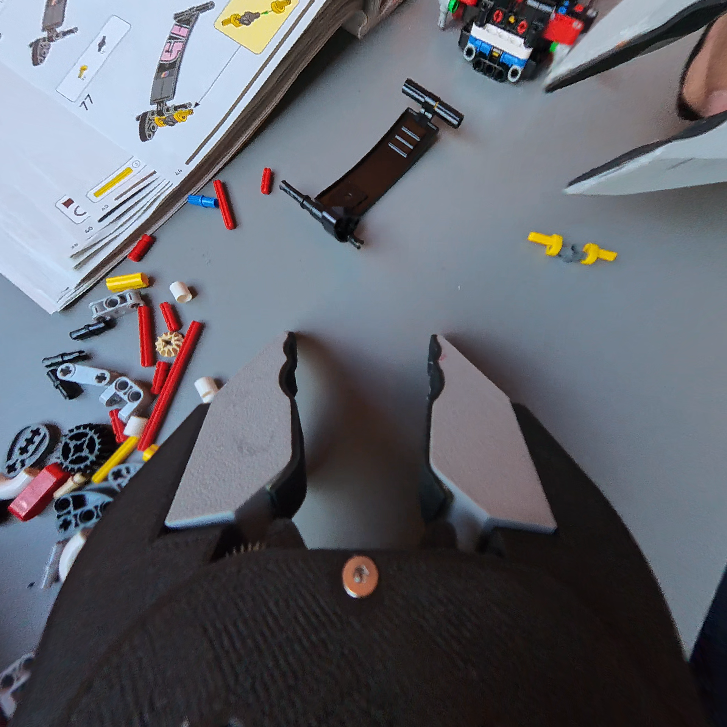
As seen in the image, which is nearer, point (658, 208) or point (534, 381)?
point (534, 381)

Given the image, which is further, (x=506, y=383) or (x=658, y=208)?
(x=658, y=208)

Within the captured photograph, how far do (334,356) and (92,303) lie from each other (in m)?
0.12

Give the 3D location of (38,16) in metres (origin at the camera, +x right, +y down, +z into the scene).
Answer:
(-0.191, -0.204, 0.179)

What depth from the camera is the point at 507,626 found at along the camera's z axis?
0.04 meters

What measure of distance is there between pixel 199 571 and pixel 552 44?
30.9 cm

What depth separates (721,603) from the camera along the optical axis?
0.457 feet

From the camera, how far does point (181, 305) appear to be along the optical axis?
155mm

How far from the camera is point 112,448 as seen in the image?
0.14 metres

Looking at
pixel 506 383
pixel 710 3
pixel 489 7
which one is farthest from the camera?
pixel 489 7

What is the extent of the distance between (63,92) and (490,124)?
9.90 inches

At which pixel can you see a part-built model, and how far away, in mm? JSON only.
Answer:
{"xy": [507, 39], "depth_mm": 184}

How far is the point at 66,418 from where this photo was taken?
140 millimetres

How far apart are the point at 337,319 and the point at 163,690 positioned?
0.445 feet

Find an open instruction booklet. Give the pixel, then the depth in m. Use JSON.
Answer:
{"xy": [118, 118], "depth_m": 0.168}

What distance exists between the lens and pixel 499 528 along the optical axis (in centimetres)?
6.1

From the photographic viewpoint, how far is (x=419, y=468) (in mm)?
142

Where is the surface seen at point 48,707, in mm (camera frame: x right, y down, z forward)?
(-42, 45, 40)

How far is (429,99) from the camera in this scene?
17.4cm
